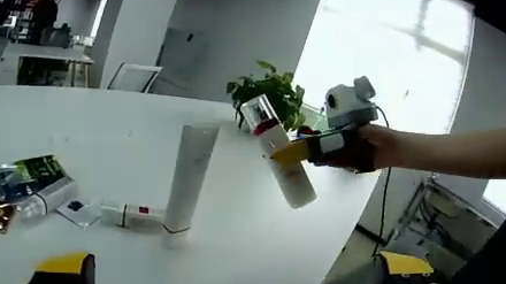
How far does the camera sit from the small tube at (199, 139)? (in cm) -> 28.9
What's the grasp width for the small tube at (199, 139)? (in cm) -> 4.0
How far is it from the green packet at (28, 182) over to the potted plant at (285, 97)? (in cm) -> 98.7
